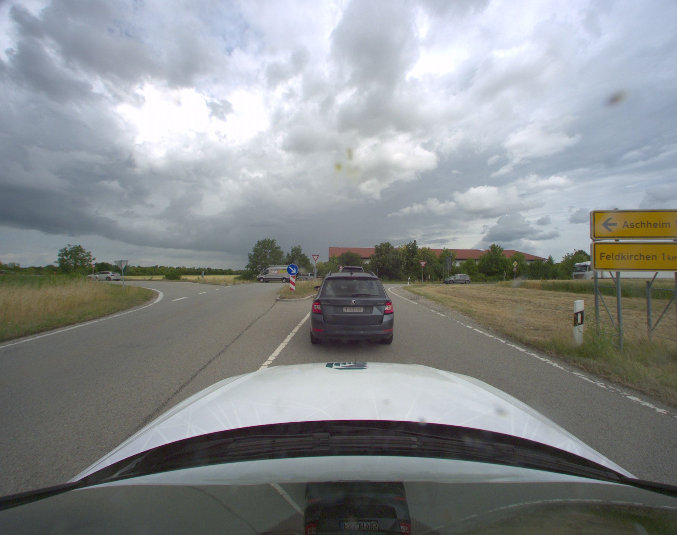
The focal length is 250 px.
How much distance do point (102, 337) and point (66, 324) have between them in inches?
111

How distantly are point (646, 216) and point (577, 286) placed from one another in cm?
2029

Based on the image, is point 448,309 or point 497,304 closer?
point 448,309

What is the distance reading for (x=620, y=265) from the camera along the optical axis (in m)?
5.18

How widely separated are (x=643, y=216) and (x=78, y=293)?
67.0 ft

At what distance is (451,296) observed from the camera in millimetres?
16496

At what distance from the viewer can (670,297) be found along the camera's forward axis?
1500 centimetres

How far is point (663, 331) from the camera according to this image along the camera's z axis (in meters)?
7.20

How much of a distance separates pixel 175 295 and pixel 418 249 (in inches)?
2072

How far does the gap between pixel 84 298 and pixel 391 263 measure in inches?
1741

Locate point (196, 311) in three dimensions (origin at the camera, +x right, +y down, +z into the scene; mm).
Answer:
(-5433, 1671, 9361)

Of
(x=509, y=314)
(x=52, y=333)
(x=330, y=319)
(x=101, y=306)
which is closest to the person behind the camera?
(x=330, y=319)

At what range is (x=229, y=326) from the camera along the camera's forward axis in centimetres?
676

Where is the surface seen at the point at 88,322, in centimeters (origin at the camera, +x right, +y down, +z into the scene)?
(-795, 173, 790)

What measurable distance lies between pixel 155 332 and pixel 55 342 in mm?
1787

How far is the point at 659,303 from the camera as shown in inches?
506

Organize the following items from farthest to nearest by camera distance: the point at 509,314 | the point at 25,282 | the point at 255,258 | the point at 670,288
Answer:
the point at 255,258 → the point at 25,282 → the point at 670,288 → the point at 509,314

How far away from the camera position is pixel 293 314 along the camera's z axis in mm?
8643

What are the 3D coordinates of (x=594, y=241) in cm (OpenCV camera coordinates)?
(524, -50, 528)

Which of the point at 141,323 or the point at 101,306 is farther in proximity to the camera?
the point at 101,306

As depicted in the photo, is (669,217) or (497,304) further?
(497,304)

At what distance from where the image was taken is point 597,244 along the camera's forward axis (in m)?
5.24

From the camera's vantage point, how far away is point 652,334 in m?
6.76
